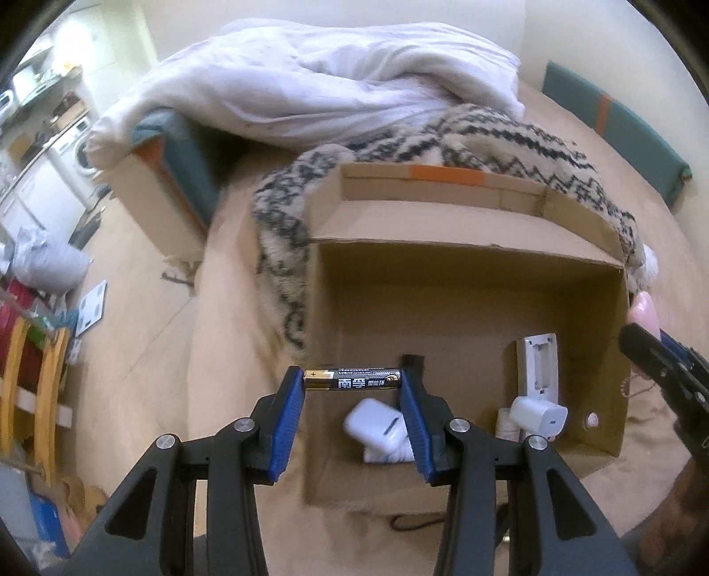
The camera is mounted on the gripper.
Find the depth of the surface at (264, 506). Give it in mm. 212 millimeters
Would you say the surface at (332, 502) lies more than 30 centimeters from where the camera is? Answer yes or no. No
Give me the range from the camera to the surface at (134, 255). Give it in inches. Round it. 42 inches
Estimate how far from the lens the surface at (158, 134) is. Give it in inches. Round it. 10 inches
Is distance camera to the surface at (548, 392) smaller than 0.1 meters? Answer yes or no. No
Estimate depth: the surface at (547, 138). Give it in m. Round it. 0.33 meters
